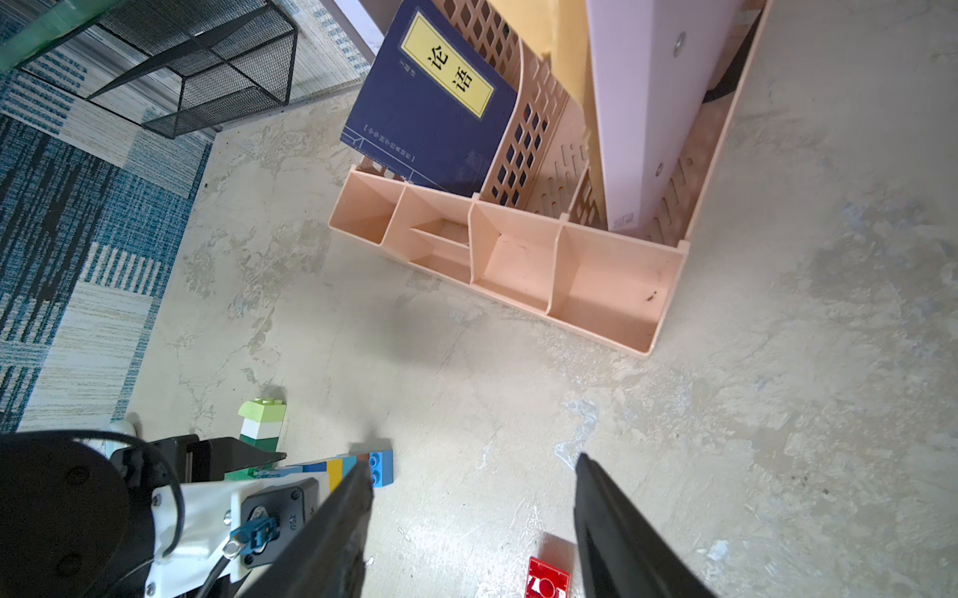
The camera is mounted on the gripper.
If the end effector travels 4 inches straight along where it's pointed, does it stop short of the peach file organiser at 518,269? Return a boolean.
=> True
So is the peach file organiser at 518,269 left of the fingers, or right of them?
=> Right.
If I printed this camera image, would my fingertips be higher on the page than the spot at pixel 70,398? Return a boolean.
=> False.
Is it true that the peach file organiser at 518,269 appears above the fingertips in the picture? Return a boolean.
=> True.
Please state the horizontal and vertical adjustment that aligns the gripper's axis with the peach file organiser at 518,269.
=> Right by 1.6 inches / down by 1.4 inches.
